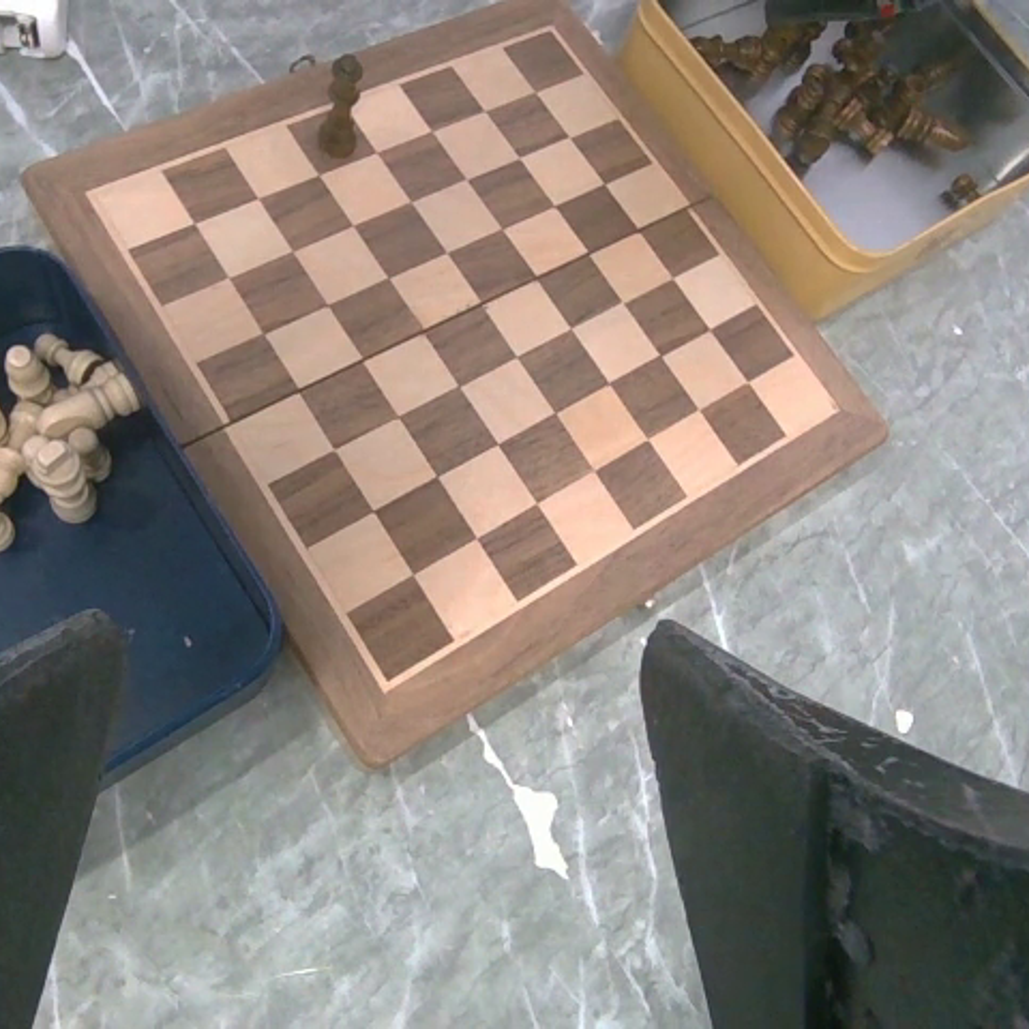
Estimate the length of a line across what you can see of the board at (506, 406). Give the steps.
Physical size ≈ 28.5 cm
Edge pixels: (299, 73), (629, 605)
Apparent size = √((629 - 299)² + (605 - 73)²) = 626 px
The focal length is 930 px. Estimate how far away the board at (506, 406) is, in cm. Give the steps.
Depth = focal length · physical size / apparent size = 930 · 28.5 / 626 = 42.3 cm
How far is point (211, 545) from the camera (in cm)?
37.3
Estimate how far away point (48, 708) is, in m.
0.120
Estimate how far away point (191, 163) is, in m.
0.403
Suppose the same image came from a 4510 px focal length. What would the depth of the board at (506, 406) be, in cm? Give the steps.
Depth = focal length · physical size / apparent size = 4510 · 28.5 / 626 = 205.3 cm
